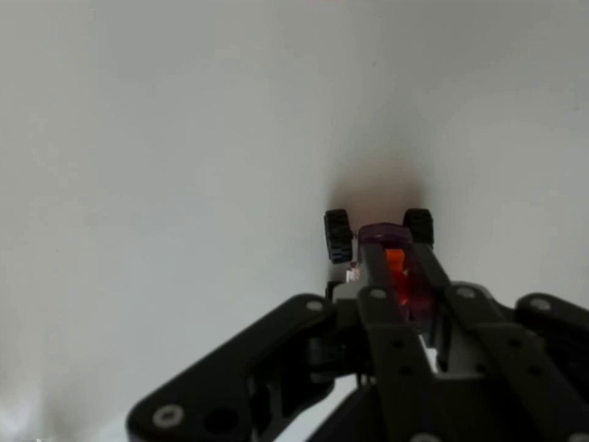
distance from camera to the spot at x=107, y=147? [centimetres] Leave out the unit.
23.7
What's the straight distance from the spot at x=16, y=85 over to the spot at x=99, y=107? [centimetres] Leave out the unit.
4.2
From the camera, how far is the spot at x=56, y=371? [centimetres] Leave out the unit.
27.7
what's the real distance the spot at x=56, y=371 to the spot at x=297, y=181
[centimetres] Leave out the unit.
18.6
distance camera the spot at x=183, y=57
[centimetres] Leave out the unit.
22.3
